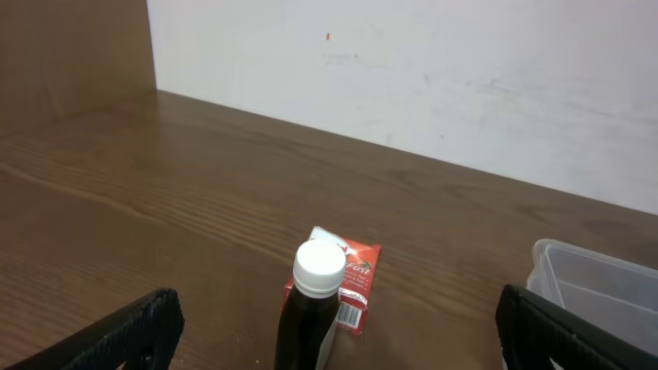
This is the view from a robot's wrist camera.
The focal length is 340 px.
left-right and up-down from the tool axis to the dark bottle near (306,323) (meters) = left 0.014, down 0.087
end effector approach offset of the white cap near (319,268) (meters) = 0.076
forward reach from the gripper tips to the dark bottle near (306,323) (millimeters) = 70
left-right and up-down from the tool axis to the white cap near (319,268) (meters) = left 0.007, down 0.051
